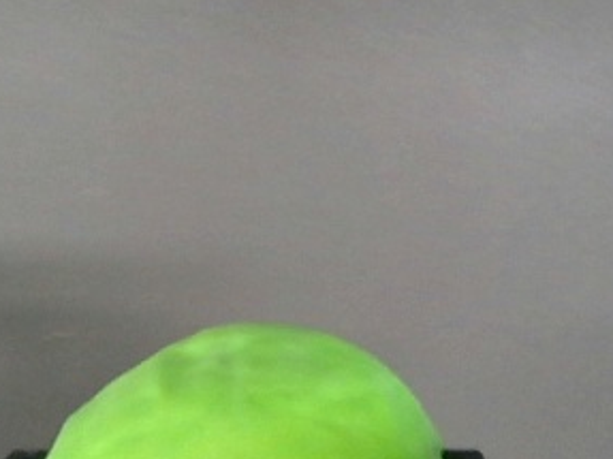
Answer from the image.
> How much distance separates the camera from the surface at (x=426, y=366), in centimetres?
36.3
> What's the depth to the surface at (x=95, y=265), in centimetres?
35.2
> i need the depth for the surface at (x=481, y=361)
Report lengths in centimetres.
36.3
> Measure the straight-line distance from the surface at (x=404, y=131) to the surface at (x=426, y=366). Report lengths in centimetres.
10.2
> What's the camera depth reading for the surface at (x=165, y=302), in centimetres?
35.6
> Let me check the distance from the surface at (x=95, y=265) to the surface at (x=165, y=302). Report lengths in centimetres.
3.4
